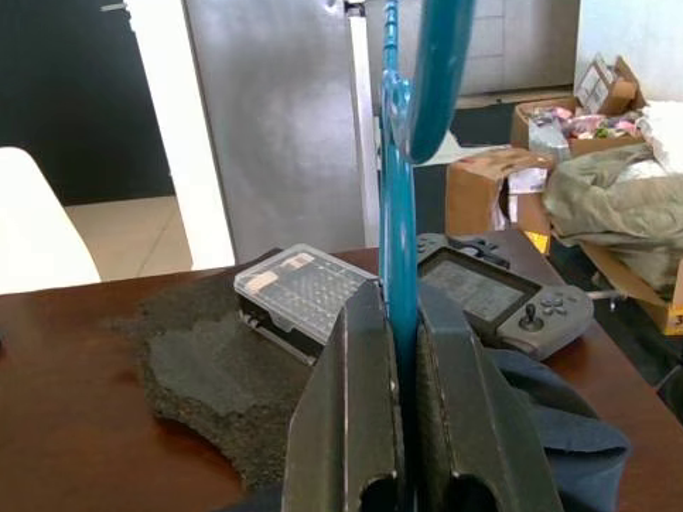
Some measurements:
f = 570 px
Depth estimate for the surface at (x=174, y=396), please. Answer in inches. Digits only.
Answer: 17.9
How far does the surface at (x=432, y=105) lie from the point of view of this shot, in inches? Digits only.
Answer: 2.6
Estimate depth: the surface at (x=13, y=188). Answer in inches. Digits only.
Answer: 43.5
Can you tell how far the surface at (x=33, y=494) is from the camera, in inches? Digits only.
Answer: 16.4
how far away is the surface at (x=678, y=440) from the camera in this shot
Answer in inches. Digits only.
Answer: 15.5
